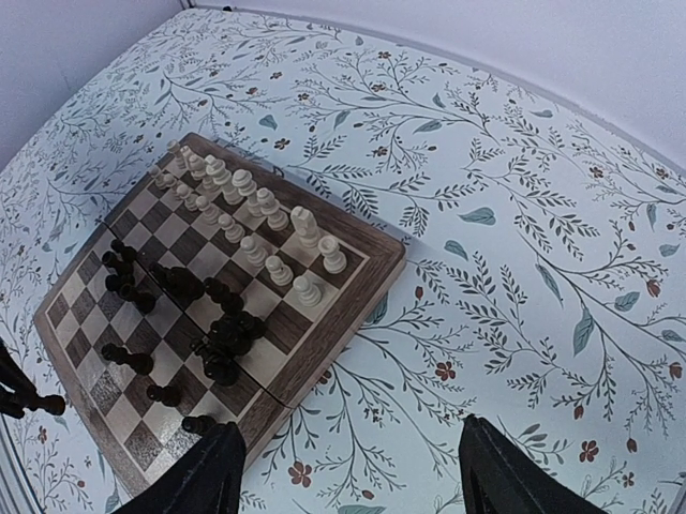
[request] Depth estimate for the point at column 120, row 499, please. Answer in cm. Answer in a sentence.
[reply] The photo places the point at column 120, row 499 at a depth of 22.4 cm.
[request] The point at column 378, row 396 and the point at column 266, row 233: which one is nearer to the camera? Answer in a sentence.
[reply] Of the two, the point at column 378, row 396 and the point at column 266, row 233, the one nearest the camera is the point at column 378, row 396.
[request] At what distance from the camera does the point at column 382, row 402 appear, in cm? Answer in a sentence.
[reply] The z-distance from the camera to the point at column 382, row 402 is 24.1 cm.
[request] Compared with the point at column 203, row 384, is the point at column 259, row 76 closer to the camera?
[reply] nope
[request] Quick check: how far is the point at column 378, row 396 from the point at column 259, row 76, in cm? Answer in a sentence.
[reply] distance from the point at column 378, row 396 to the point at column 259, row 76 is roughly 42.6 cm
[request] What's the distance from my viewpoint to the point at column 104, row 299, in cm? Answer in a sentence.
[reply] From where the picture was taken, the point at column 104, row 299 is about 29.0 cm away.
